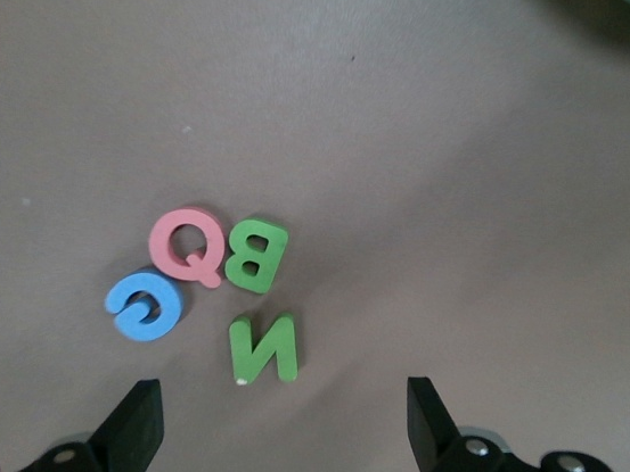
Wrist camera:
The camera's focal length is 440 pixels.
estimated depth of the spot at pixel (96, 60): 19 cm.
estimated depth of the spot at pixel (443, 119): 20 cm.
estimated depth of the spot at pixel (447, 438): 11 cm.
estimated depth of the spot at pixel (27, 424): 21 cm.
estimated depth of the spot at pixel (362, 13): 19 cm.
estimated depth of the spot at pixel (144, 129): 19 cm.
